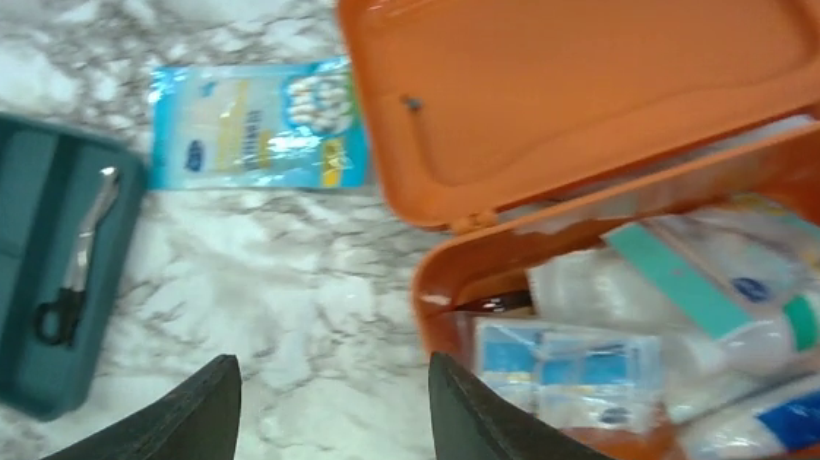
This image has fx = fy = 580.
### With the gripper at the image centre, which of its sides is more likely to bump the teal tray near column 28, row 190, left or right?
left

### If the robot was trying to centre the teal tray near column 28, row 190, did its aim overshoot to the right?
yes

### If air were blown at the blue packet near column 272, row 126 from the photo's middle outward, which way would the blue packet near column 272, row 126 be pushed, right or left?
left

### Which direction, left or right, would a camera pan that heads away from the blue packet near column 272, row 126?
right

